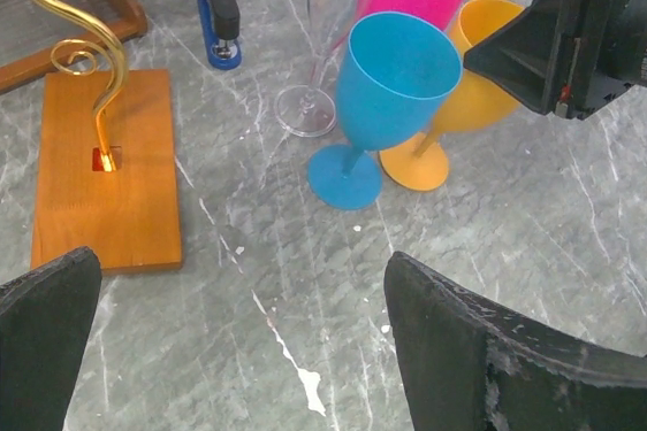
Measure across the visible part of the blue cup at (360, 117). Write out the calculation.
Physical size ≈ 18.1 cm
Opposite edges: (311, 187), (428, 23)
Apparent size = √((428 - 311)² + (187 - 23)²) = 201 px
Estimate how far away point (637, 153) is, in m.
0.55
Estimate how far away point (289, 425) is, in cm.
37.6
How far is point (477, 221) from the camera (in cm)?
48.2
